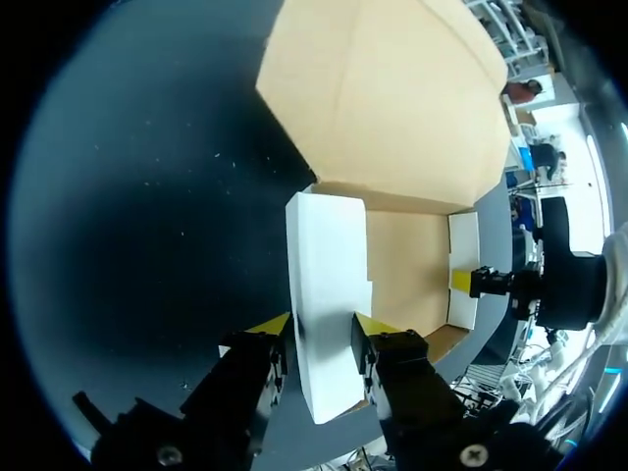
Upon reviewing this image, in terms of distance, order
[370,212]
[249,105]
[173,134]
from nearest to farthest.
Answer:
[173,134] < [249,105] < [370,212]

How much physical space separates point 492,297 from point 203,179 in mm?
509

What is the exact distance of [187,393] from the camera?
92mm

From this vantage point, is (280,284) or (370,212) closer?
(280,284)

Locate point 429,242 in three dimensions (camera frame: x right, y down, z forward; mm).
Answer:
(111, 0, 197)

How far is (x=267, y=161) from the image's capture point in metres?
0.123

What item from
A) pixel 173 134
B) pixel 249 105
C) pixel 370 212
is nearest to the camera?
pixel 173 134

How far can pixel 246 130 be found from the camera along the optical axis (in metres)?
0.116

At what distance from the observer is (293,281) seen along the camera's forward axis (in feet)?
0.376

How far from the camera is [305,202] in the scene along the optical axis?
10.2 centimetres

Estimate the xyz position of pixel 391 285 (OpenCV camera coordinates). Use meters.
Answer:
(0.059, 0.037, 0.170)

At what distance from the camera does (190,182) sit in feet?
0.333

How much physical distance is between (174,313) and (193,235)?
5.0 centimetres

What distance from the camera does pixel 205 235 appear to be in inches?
4.19

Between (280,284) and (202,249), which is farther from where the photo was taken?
(280,284)

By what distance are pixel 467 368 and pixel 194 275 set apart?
6.438 feet

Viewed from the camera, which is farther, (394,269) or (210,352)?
(394,269)

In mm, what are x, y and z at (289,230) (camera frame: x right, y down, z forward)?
(-19, -7, 118)

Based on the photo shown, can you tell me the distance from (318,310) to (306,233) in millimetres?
41

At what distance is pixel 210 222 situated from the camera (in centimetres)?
10.8

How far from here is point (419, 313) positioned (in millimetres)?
190

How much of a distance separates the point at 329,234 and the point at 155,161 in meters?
0.118

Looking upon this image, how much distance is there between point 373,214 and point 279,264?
0.084 m
